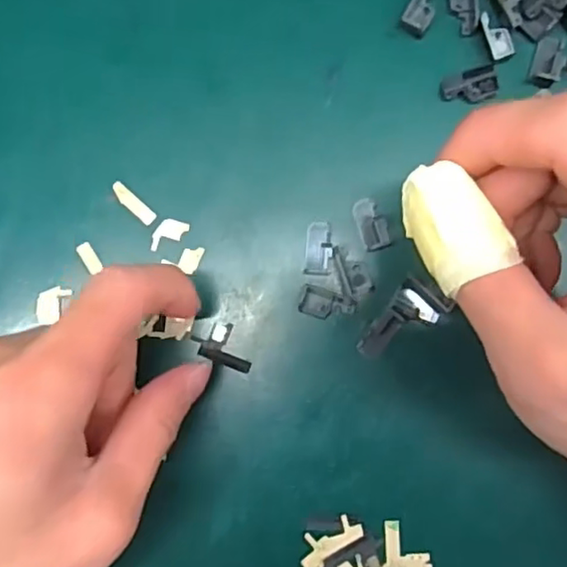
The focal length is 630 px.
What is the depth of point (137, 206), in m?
0.257
